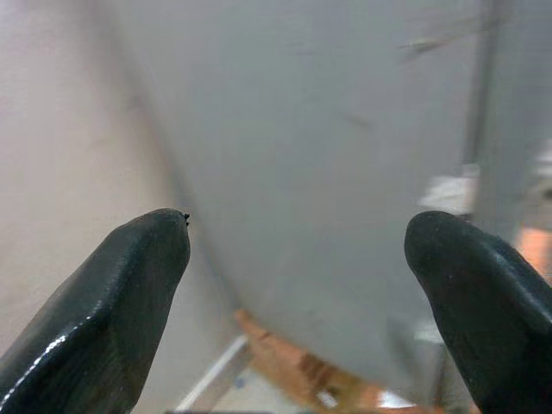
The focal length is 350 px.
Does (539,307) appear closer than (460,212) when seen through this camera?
Yes

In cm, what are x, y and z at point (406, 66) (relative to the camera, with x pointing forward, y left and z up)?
(24.9, -9.1, 10.0)

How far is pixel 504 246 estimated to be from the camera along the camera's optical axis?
2.89 inches

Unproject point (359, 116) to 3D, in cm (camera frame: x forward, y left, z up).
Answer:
(29.7, -6.9, 7.7)

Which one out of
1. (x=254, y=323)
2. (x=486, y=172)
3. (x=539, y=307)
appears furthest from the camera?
(x=254, y=323)

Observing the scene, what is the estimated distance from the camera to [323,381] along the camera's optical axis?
0.796 meters

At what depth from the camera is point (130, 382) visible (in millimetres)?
68

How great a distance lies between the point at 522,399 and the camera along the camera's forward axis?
2.46 inches

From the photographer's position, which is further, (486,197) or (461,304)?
(486,197)

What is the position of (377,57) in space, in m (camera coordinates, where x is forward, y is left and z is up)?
(0.258, -0.073, 0.110)

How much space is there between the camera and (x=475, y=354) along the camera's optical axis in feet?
0.241

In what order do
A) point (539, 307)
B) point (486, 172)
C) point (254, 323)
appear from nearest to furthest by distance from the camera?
point (539, 307), point (486, 172), point (254, 323)

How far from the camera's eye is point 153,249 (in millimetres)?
76

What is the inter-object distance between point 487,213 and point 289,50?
215mm

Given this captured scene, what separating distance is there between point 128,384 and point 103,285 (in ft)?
0.071

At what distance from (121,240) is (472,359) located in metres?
0.078

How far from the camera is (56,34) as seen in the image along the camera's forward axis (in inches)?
16.93

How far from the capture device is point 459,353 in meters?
0.079

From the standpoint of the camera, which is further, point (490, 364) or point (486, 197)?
point (486, 197)

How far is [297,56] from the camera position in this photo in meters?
0.303

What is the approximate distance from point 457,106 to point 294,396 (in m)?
0.805

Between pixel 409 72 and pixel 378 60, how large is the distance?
0.081 ft

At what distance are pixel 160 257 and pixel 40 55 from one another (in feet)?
1.543
